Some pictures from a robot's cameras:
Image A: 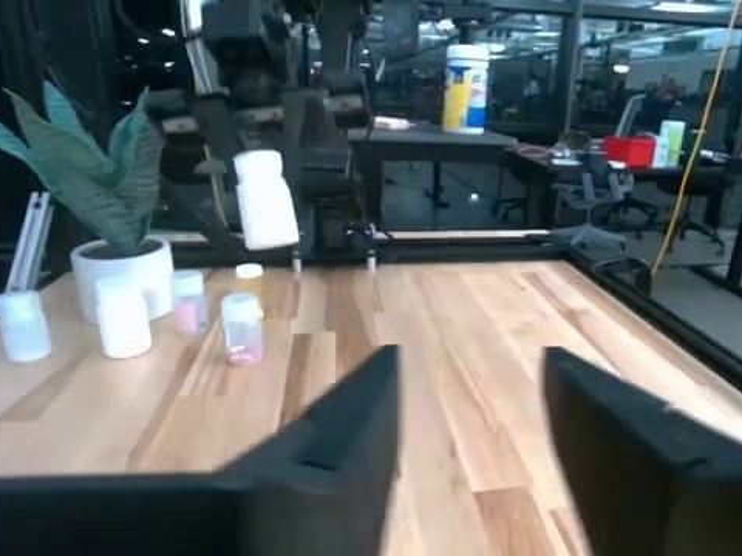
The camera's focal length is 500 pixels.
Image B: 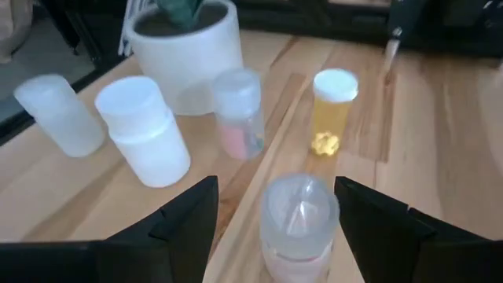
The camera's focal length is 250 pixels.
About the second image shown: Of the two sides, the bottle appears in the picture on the left.
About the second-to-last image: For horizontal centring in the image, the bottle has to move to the right.
